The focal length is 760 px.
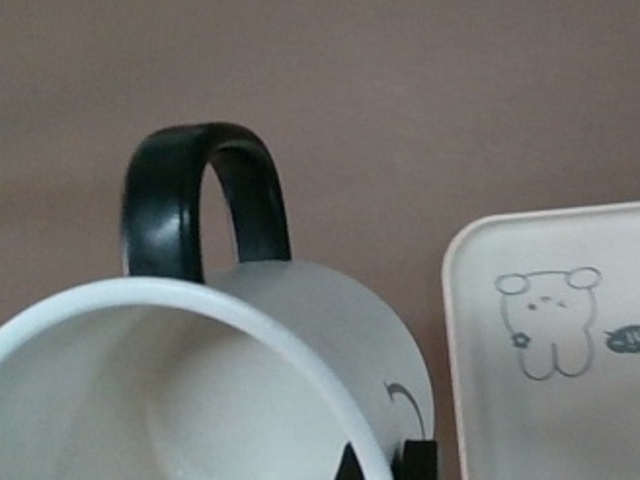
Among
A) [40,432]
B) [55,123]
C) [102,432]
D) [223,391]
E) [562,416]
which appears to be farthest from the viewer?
[55,123]

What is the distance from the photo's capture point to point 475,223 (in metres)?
0.43

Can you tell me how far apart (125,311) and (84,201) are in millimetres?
355

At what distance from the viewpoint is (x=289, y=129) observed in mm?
465

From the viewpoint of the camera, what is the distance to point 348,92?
455mm

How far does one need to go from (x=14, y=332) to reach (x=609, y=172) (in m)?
0.35

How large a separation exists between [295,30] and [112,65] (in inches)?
4.74

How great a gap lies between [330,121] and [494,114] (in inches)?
3.89

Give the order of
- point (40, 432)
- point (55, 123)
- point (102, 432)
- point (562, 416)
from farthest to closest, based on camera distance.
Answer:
point (55, 123) → point (562, 416) → point (102, 432) → point (40, 432)

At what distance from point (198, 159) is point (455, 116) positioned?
0.30m

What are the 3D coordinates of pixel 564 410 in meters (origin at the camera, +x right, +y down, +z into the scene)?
(0.141, 0.099, 0.425)

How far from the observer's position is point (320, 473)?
223 millimetres

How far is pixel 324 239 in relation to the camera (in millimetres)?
462

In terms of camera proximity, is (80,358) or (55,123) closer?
(80,358)

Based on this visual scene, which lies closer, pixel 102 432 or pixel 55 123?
pixel 102 432

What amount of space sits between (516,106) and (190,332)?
0.28 meters

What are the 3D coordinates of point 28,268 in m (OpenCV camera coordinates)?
(-0.183, 0.017, 0.516)

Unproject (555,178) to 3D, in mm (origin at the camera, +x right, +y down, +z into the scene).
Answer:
(136, -35, 423)

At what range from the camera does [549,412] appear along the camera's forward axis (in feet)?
1.40

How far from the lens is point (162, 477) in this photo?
21.9 cm

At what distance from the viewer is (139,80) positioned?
0.49 metres

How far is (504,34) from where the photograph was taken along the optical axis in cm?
42.8
